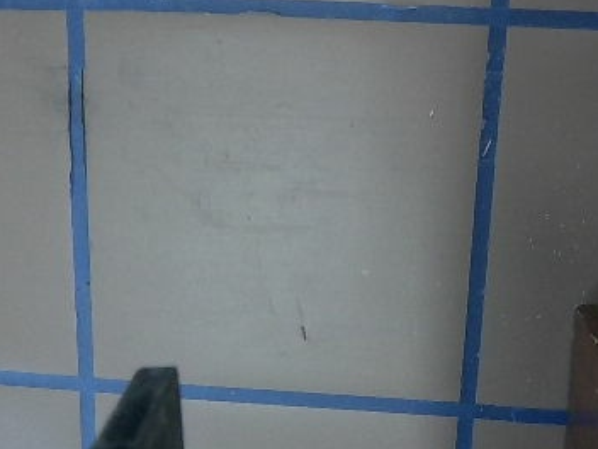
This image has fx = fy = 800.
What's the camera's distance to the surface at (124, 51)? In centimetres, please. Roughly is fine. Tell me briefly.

46 cm.

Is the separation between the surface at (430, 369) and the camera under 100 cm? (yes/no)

yes

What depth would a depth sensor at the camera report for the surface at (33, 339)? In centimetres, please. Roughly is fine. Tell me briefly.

51 cm or so.

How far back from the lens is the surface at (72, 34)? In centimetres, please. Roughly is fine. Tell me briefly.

The depth is 46 cm.

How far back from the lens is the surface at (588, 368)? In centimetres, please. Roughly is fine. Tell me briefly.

Approximately 42 cm.

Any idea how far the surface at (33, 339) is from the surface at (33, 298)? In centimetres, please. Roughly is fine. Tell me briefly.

Roughly 3 cm.

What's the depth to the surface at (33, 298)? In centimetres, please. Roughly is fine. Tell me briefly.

That's 51 cm.

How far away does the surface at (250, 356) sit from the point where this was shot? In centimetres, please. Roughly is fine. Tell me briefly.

50 cm, roughly.

